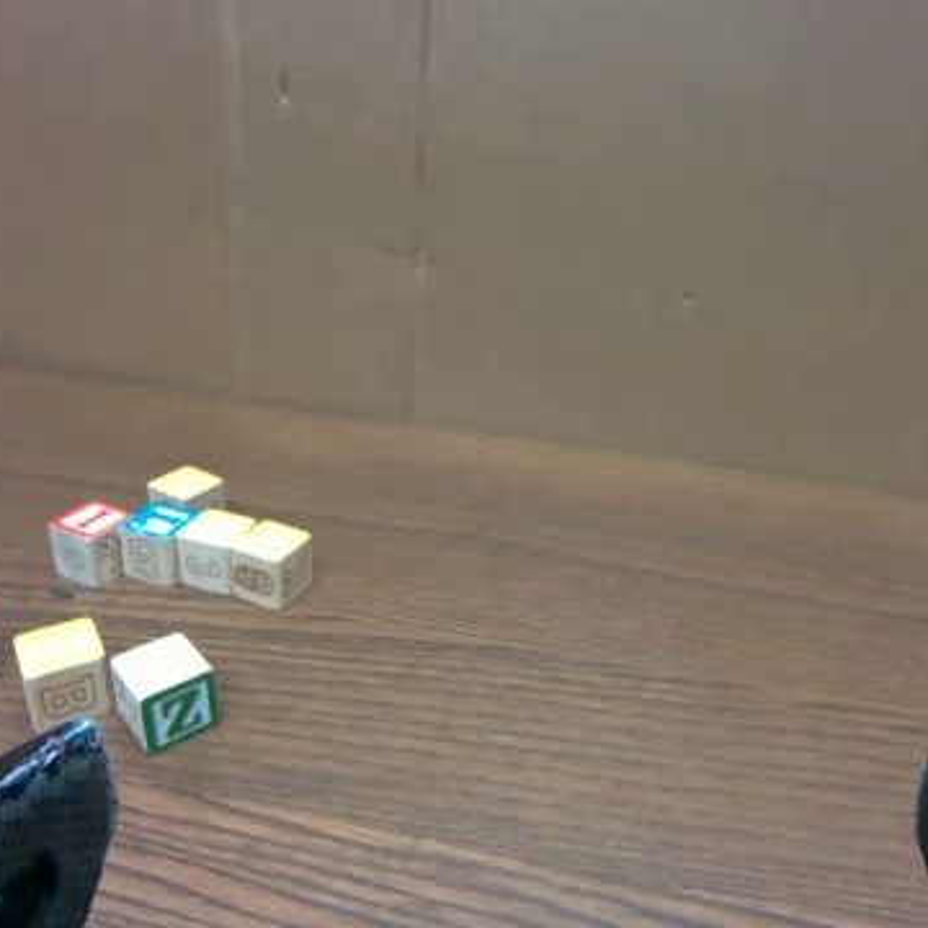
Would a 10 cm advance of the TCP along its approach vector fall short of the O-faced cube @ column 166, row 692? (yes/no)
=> Yes
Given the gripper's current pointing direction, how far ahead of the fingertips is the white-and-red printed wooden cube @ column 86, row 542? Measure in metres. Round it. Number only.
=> 0.29
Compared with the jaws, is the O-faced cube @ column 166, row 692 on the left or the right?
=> left
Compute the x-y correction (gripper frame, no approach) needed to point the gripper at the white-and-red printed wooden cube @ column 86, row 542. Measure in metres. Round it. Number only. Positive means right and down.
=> -0.21, 0.14
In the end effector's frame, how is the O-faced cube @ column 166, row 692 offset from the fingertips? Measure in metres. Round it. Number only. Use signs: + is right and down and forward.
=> -0.13, 0.14, 0.18
